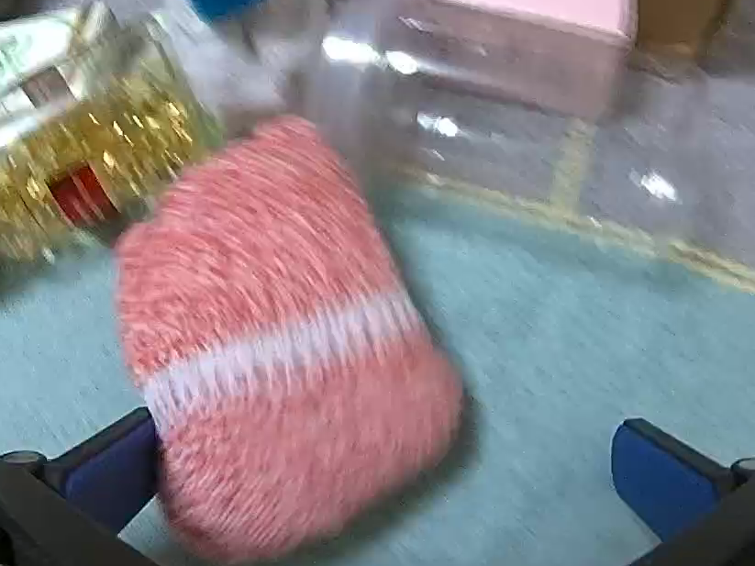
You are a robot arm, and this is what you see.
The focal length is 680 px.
Relative to the photo, should the pink box at column 497, row 19 be pushed down or up so it arrives at the pink knitted roll?
down
Compared with the pink knitted roll, is the pink box at column 497, row 19 further right or left in the photo?
right
is the pink knitted roll too wide for a gripper opening of 7.8 cm?
no
